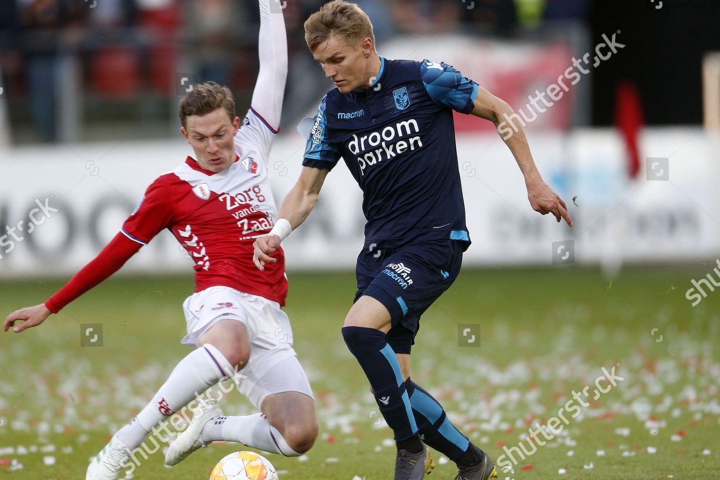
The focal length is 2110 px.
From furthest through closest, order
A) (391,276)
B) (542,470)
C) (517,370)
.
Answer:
1. (517,370)
2. (542,470)
3. (391,276)

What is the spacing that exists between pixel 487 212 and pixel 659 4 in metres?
10.2

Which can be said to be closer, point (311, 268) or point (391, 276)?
point (391, 276)

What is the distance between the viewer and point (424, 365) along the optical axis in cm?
2046

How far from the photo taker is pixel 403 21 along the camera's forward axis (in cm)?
3430

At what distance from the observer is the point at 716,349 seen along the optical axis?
68.7 feet

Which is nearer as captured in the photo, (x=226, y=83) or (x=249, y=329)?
(x=249, y=329)

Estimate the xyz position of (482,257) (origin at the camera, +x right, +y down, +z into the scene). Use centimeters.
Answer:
(187, 26, 3220)

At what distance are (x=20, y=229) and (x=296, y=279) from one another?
163 inches

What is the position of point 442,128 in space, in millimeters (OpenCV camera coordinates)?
(422, -572, 10790)

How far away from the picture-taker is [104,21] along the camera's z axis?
33989 mm

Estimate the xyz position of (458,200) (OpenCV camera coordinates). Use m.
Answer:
(0.50, -0.20, 10.77)

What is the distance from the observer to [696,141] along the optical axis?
112 ft

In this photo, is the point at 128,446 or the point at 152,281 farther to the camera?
the point at 152,281

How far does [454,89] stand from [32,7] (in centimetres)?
2392

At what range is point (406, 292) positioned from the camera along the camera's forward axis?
1014 centimetres

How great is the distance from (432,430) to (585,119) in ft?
77.8

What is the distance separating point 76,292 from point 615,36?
3228 centimetres

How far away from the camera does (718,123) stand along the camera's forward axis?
37.3 m

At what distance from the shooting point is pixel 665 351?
20847mm

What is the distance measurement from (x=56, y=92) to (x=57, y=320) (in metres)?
5.70

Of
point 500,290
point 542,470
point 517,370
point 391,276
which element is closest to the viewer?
point 391,276

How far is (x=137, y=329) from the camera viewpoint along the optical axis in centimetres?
2539
